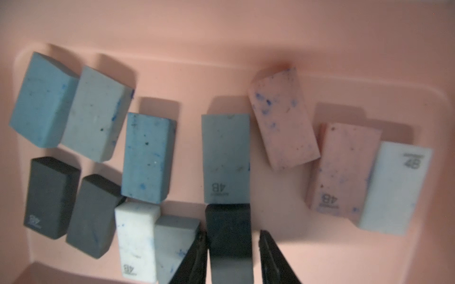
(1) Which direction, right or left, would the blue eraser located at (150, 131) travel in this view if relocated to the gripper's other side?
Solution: right
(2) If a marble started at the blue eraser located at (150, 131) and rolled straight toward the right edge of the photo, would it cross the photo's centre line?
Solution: yes
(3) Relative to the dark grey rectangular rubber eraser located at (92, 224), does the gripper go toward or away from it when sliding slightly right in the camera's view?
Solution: away from
